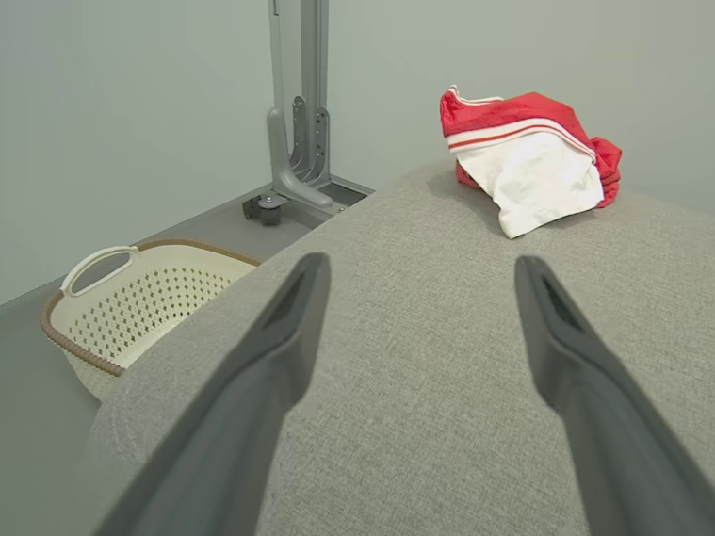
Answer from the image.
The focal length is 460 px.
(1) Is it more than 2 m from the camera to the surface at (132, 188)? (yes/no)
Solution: no
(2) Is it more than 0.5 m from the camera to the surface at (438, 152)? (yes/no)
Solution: yes
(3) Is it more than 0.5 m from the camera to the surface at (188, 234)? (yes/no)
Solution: yes
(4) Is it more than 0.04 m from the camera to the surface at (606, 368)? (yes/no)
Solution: yes
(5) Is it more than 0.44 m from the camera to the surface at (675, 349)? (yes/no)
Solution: no
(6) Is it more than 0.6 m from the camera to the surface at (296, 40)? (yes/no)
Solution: yes
